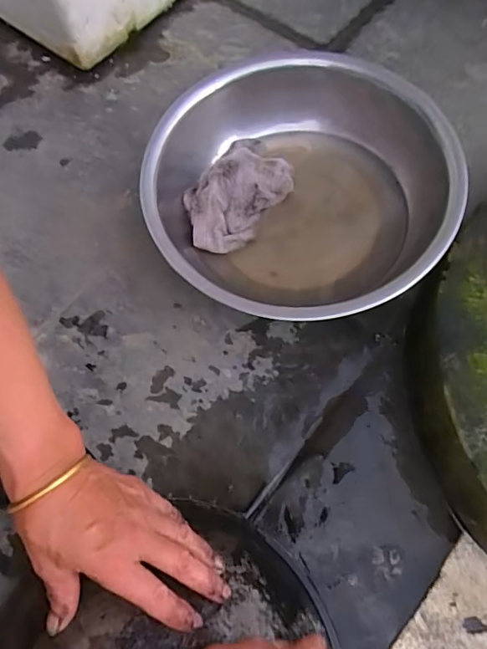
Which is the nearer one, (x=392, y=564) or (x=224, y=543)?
(x=224, y=543)

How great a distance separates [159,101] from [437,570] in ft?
2.098

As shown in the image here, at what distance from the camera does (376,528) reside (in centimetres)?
43.5

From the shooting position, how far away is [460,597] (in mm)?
411

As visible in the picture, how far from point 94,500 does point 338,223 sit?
390mm

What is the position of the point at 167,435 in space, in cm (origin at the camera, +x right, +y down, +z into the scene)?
(-7.7, 11.3, 47.7)

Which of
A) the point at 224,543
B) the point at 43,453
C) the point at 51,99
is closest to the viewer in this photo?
the point at 43,453

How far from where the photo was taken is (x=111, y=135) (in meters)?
0.626

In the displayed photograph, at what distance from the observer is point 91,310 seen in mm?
535

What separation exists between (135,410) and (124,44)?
54.3cm

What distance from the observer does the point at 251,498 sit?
17.68 inches

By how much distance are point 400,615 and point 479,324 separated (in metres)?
0.262

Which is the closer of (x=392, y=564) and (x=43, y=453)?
(x=43, y=453)

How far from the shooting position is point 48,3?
598mm

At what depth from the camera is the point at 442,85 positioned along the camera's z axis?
64.1cm

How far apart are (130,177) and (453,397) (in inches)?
17.73

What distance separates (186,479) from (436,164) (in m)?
0.402

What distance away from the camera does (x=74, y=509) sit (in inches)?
12.01

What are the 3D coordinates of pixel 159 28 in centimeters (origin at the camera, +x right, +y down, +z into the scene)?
(-12.5, -44.1, 69.8)

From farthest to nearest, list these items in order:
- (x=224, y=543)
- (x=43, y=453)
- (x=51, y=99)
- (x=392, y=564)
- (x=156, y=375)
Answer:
1. (x=51, y=99)
2. (x=156, y=375)
3. (x=392, y=564)
4. (x=224, y=543)
5. (x=43, y=453)

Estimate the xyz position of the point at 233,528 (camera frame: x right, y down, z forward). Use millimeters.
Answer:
(-8, 179, 410)

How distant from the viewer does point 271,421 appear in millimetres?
474

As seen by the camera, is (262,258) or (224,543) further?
(262,258)
